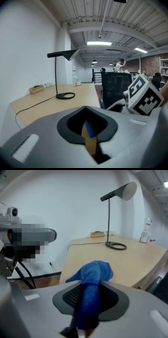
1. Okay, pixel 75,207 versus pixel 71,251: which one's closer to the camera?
pixel 71,251
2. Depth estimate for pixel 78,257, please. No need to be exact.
36 cm
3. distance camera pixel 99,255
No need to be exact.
33 cm
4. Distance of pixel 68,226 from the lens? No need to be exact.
90 cm
